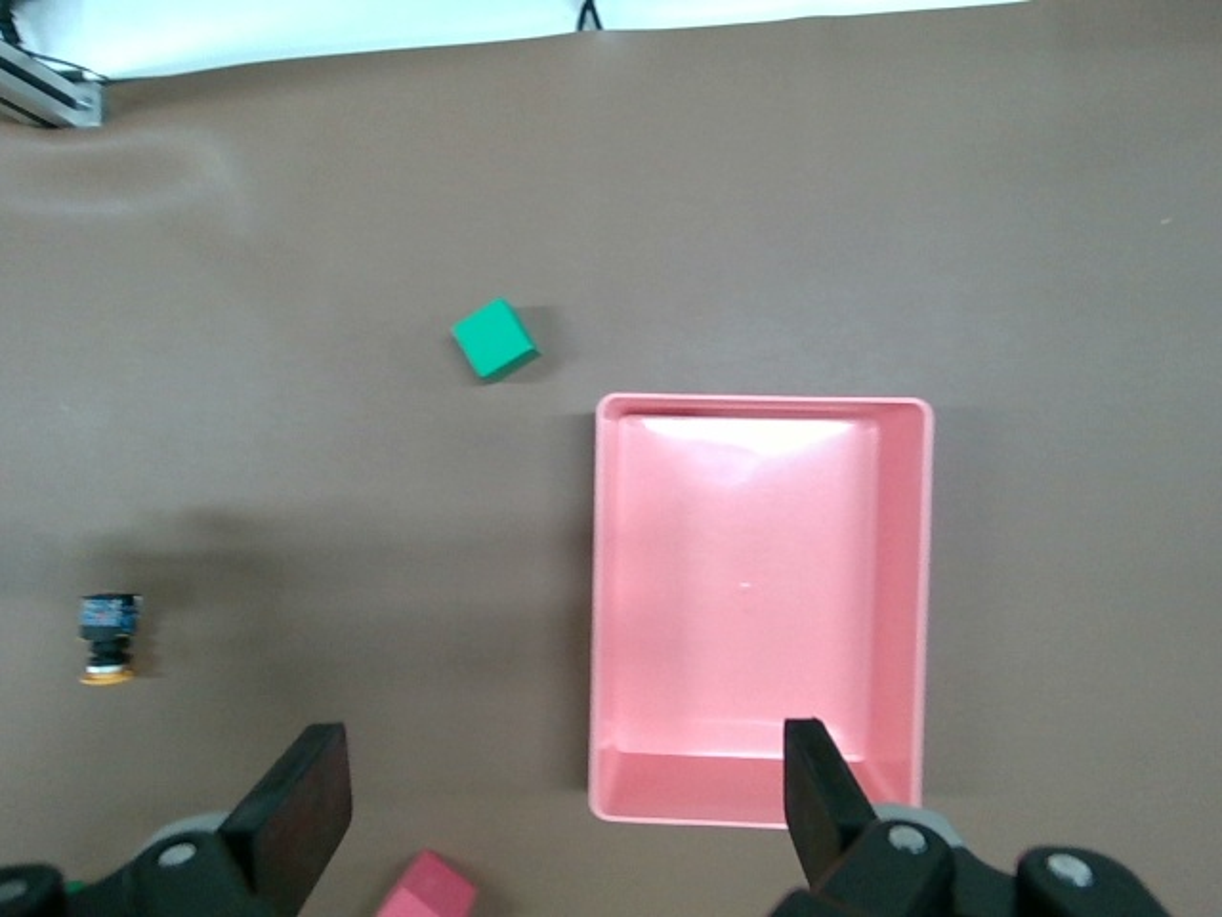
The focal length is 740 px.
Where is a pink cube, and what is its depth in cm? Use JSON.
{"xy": [430, 889], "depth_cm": 63.0}
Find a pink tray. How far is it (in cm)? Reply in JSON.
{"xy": [760, 524], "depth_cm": 63.6}
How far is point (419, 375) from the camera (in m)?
0.65
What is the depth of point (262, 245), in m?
0.66
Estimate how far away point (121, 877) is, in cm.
10.1
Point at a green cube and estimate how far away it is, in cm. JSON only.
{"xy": [493, 339], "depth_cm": 60.1}
